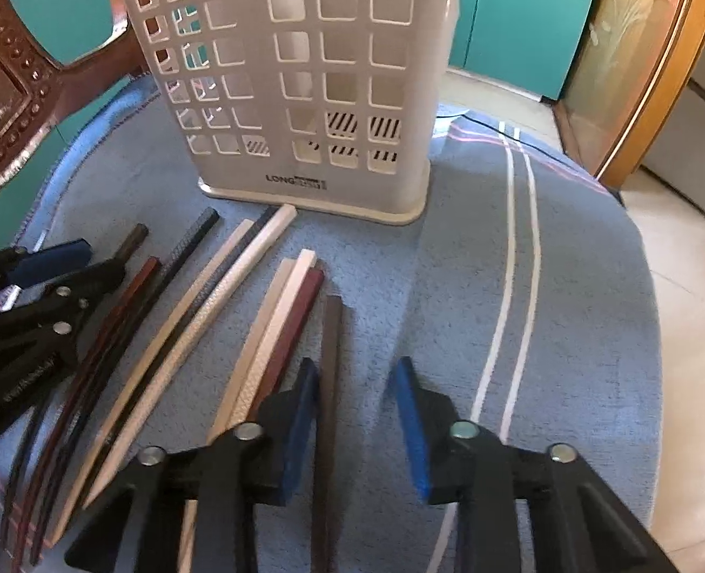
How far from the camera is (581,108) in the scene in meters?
0.83

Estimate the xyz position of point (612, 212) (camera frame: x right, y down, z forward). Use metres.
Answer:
(0.168, -0.048, 0.162)

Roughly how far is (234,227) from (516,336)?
14.5cm

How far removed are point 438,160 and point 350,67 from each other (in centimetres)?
10.1

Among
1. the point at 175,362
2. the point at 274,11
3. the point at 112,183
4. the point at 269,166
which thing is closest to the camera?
the point at 274,11

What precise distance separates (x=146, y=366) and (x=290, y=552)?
9.6 cm

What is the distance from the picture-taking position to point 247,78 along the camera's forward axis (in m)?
0.11

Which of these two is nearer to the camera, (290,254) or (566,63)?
(290,254)

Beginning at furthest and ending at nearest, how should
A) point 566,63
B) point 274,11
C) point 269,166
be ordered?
point 566,63
point 269,166
point 274,11

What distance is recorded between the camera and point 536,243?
14.8cm

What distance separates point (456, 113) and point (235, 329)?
21.3cm

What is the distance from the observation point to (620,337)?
121mm

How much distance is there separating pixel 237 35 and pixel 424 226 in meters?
0.12

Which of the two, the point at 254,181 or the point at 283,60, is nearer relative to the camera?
the point at 283,60

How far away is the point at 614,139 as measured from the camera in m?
0.60

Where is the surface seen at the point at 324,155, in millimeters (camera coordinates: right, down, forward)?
(-12, -57, 136)

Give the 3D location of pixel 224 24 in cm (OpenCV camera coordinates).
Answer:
(-4.8, -9.6, 8.7)

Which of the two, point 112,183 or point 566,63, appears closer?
point 112,183

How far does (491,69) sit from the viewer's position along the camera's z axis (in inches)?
42.38

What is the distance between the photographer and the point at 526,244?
0.15m

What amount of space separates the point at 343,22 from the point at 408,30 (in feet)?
0.07

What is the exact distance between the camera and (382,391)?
0.392ft

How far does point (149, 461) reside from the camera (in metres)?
0.06
